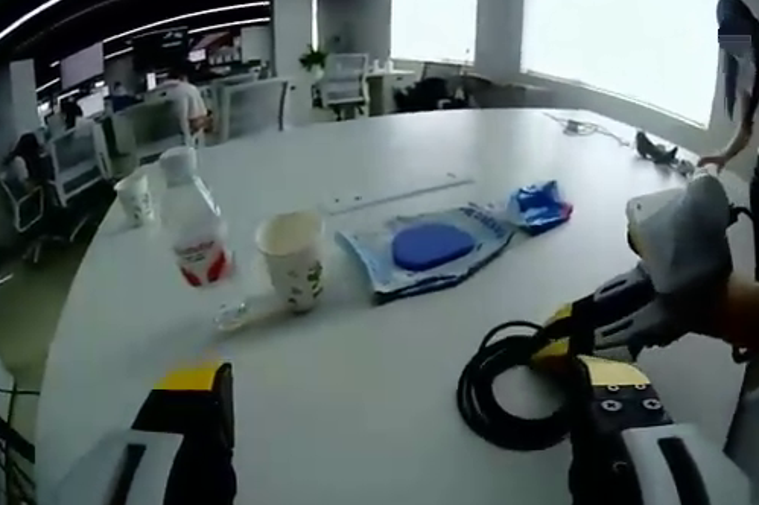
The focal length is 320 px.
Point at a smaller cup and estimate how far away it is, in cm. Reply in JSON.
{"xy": [288, 238], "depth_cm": 30.9}
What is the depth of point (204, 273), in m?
0.237
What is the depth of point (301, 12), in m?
4.533
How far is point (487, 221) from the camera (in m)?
0.430
